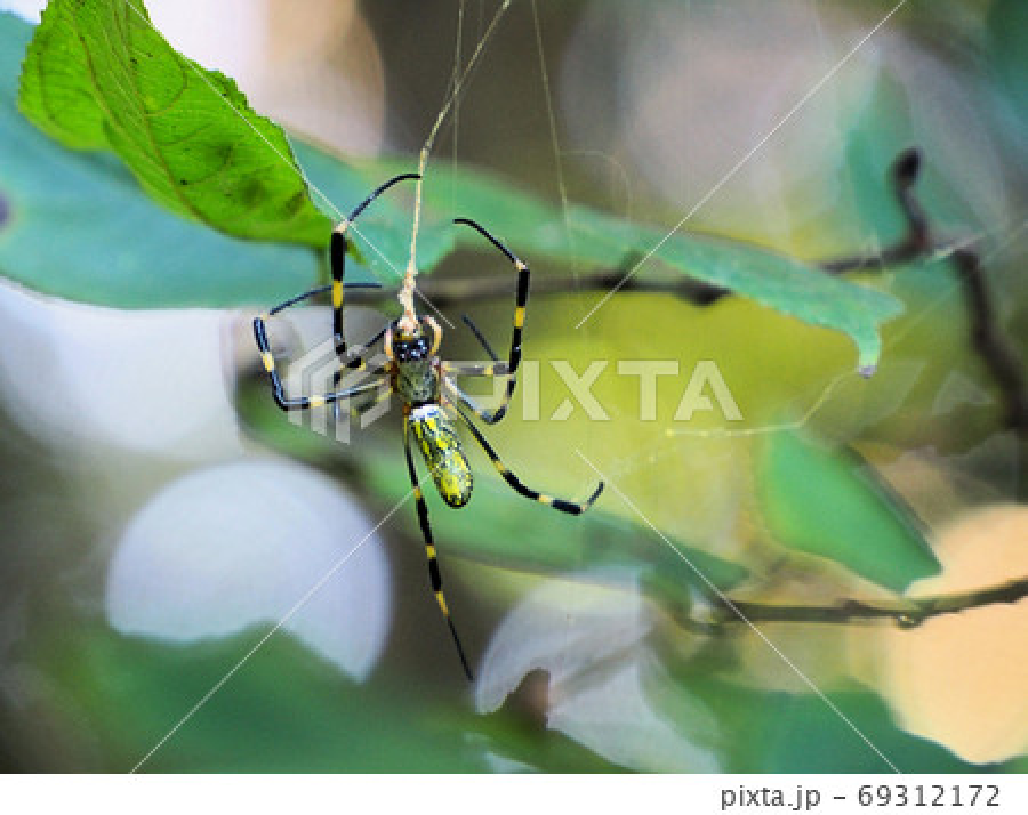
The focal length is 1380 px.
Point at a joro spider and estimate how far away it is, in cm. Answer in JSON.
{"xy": [423, 389], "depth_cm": 14.7}
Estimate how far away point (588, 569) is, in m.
0.164
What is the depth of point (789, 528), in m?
0.145
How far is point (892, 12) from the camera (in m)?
0.154
